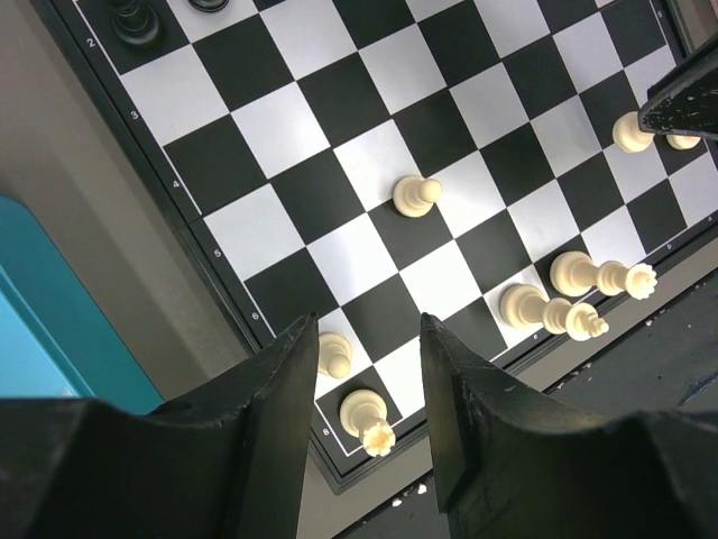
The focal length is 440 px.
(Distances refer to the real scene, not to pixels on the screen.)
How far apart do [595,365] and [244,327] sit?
0.22m

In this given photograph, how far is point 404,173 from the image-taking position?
0.23 meters

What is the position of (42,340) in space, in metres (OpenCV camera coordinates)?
(-0.122, 0.027, 0.164)

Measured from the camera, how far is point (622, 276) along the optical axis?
0.20 m

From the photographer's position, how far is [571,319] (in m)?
0.20

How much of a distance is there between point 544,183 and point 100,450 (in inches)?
9.90

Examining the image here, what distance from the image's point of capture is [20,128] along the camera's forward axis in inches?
8.13

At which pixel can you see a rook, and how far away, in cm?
[369, 419], 20.2 cm

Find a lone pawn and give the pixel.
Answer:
[415, 197]

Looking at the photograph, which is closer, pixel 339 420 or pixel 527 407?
pixel 527 407

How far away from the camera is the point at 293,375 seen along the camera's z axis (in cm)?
10.3

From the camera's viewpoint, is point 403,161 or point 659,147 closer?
point 403,161

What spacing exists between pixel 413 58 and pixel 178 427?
22.5 cm

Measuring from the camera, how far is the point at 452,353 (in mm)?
108

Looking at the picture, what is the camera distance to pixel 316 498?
0.25m

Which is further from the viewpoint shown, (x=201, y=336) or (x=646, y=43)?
(x=646, y=43)

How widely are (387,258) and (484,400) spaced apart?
0.15 meters

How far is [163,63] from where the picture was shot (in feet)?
0.66

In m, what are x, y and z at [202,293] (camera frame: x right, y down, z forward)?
(-0.085, 0.012, 0.229)
